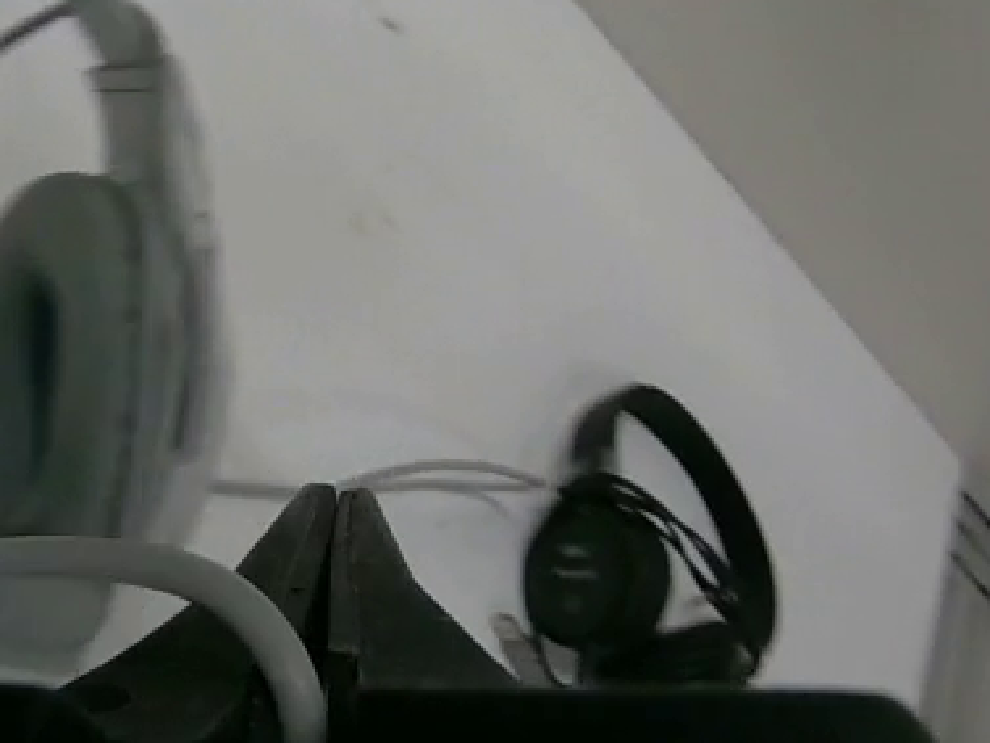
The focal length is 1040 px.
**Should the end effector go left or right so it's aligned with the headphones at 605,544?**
right

